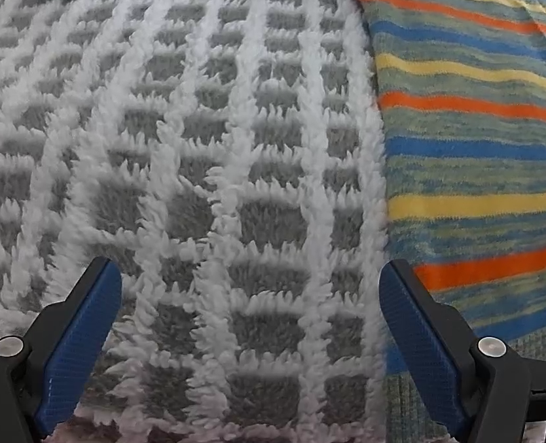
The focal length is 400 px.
In the actual world, the point at (167,61) is how far from the point at (492,86)? Reply in plain English. -> ~17.1 cm
In the actual world, the point at (39,151) is how far from the point at (103,323)? Reply in plain English. -> ~9.6 cm
In the actual world, the point at (319,39) is how far from the point at (384,25)? Reply in plain English. -> ~3.9 cm
how far behind the point at (39,151), depth-wise, is the point at (167,61)? Reply in plain English. -> Depth difference is 2.9 cm.
How far away does the point at (492,86) sit from the point where this was shot? Reply in plain English. -> I'd estimate 18.4 cm.
